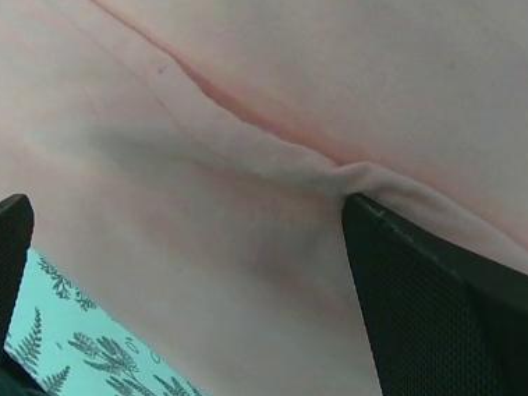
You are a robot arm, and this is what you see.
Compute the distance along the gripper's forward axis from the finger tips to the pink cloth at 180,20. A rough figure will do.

5 centimeters along the approach axis.

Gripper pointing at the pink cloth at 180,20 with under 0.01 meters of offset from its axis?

no

